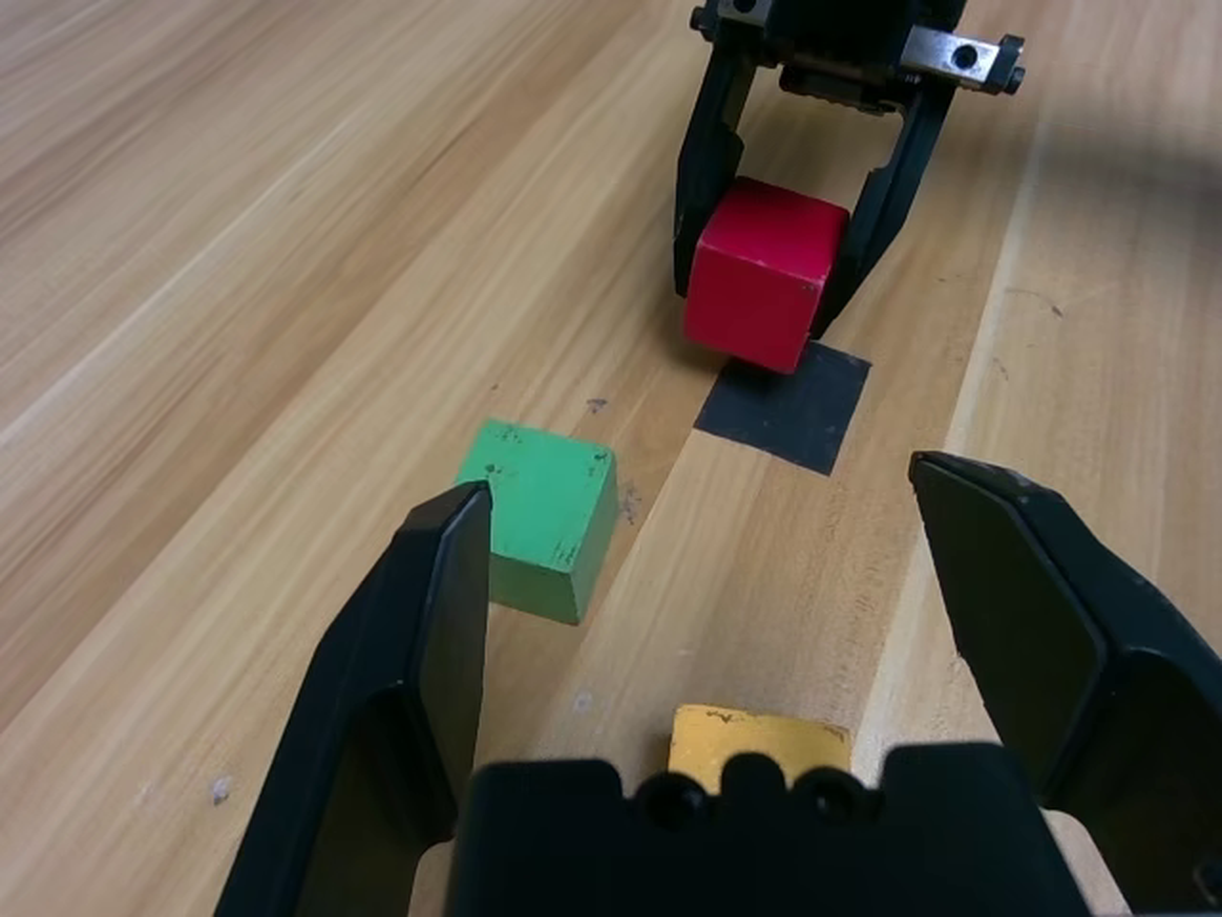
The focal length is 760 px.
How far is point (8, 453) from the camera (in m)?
0.259
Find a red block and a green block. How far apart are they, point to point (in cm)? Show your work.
Red block: pixel (766, 249), depth ≈ 22.9 cm
Green block: pixel (554, 482), depth ≈ 20.9 cm
Gap across the image ≈ 9.4 cm
Depth gap = 22.9 - 20.9 = 2.0 cm
Straight-line distance = sqrt(gap across the image^2 + depth gap^2) = sqrt(9.4^2 + 2.0^2) = 9.6 cm
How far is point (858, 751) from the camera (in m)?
0.202
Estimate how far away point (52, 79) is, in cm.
38.5
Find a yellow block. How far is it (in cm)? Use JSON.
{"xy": [711, 734], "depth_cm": 17.1}
